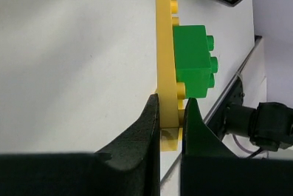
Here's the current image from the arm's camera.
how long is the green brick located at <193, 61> Roughly 1.6 in.
